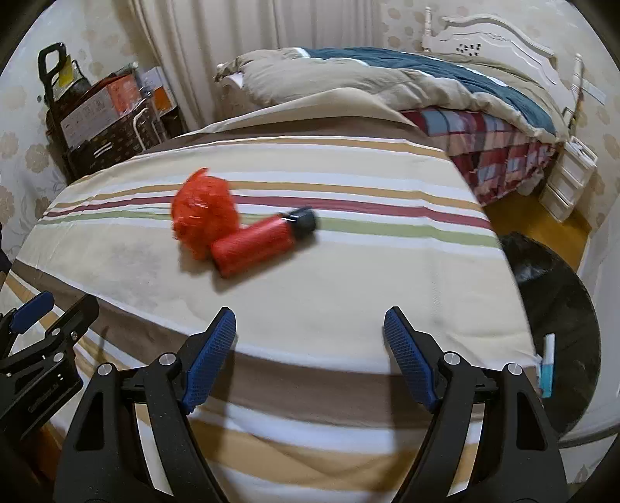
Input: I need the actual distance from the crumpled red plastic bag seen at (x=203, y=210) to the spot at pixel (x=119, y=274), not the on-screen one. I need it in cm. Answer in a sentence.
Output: The actual distance between the crumpled red plastic bag seen at (x=203, y=210) and the spot at pixel (x=119, y=274) is close to 10.6 cm.
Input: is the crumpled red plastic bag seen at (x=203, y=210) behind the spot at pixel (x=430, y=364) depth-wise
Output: yes
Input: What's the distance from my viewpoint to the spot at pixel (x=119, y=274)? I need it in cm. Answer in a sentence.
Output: The distance from the camera to the spot at pixel (x=119, y=274) is 15.2 cm.
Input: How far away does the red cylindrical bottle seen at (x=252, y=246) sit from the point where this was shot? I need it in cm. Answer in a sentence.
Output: In camera coordinates, the red cylindrical bottle seen at (x=252, y=246) has a depth of 13.7 cm.
